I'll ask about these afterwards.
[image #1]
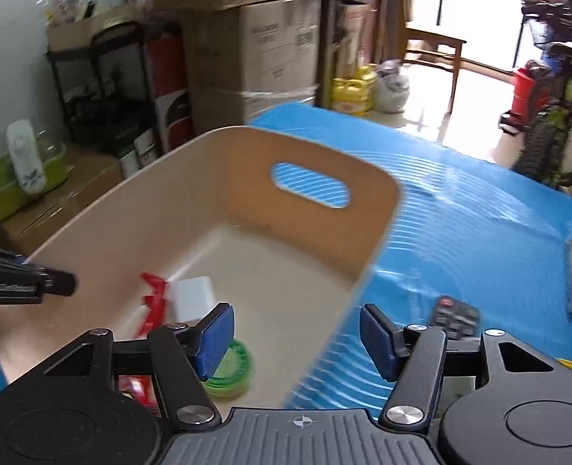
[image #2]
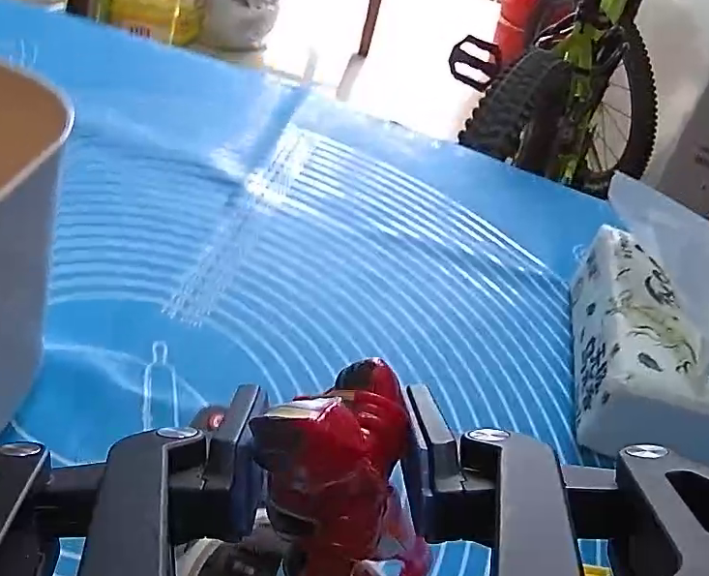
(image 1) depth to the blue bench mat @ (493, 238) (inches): 15.4
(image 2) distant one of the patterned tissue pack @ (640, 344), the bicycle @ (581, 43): bicycle
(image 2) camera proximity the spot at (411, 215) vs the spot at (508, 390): spot at (508, 390)
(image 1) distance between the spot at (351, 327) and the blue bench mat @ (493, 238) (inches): 9.1
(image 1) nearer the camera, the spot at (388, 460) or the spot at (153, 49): spot at (388, 460)
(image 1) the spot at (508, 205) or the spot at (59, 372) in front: spot at (59, 372)
